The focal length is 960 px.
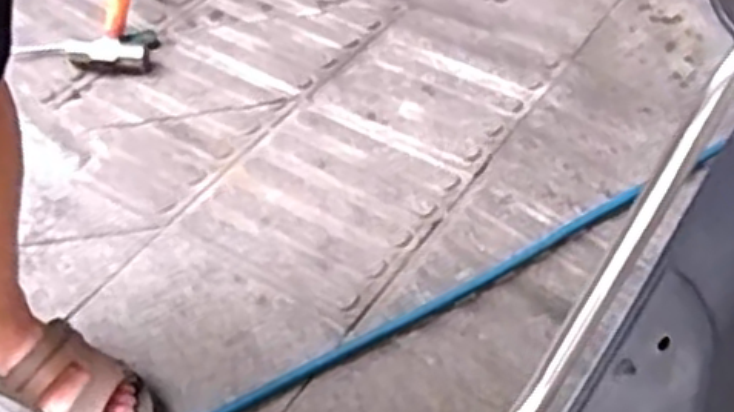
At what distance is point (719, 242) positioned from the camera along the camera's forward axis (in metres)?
0.602

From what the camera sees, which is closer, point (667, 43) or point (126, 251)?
point (126, 251)

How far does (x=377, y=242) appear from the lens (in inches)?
48.29

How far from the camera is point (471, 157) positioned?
4.304 ft

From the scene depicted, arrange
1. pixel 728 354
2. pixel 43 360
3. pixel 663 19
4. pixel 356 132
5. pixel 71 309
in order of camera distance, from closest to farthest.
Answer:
1. pixel 728 354
2. pixel 43 360
3. pixel 71 309
4. pixel 356 132
5. pixel 663 19

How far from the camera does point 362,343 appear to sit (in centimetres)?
114.0

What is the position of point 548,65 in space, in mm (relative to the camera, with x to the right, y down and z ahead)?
(272, -211, 1415)

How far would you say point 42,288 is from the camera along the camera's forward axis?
47.89 inches

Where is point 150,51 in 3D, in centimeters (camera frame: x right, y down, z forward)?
(-32.9, -23.6, 147.1)

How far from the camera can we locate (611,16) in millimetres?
1473

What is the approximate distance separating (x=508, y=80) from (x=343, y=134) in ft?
0.863

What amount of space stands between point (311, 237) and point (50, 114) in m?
0.447

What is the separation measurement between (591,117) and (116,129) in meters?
0.677

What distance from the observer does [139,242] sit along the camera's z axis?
1.253 m

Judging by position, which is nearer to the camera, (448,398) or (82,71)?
(448,398)

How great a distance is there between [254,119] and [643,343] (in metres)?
0.840

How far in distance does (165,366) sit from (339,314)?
8.36 inches

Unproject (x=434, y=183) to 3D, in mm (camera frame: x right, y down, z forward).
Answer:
(91, -30, 1279)

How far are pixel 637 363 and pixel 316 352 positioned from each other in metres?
0.551

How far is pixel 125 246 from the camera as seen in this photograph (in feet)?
4.086

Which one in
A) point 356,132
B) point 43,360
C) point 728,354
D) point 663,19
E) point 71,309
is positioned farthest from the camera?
point 663,19

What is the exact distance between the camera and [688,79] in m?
1.415

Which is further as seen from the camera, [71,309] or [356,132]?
[356,132]
